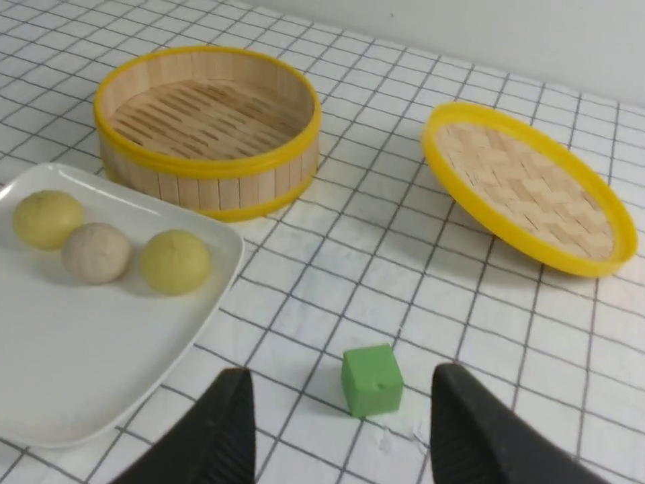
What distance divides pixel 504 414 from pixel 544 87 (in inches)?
31.74

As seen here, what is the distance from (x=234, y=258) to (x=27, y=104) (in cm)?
36.2

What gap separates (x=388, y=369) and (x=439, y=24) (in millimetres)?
582

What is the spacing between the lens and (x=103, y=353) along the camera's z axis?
1.485ft

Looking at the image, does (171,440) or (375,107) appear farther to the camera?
(375,107)

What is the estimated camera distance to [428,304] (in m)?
0.520

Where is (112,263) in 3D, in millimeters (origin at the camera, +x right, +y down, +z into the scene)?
(-168, 17, 488)

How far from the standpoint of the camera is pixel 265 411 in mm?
430

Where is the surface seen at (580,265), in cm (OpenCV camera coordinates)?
(21.3, 1.9, 50.8)

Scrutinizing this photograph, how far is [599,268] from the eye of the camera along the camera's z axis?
0.518 m

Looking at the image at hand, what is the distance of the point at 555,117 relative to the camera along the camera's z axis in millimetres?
764

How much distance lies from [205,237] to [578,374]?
1.073ft

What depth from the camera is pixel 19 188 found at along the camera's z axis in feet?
1.841

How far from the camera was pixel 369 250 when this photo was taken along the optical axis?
1.848 ft

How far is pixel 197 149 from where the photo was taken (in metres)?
0.613

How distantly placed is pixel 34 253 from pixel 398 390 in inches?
12.94

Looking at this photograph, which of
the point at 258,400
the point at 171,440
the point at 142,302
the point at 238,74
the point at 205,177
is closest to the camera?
the point at 171,440

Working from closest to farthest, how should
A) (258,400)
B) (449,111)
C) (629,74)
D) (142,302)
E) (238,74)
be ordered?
1. (258,400)
2. (142,302)
3. (449,111)
4. (238,74)
5. (629,74)

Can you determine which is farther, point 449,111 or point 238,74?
point 238,74

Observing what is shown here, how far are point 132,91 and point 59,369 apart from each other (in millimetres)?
337

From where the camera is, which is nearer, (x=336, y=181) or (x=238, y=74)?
(x=336, y=181)

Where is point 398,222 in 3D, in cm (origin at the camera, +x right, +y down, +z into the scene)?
(7.4, -1.9, 59.6)

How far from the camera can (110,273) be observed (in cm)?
49.0
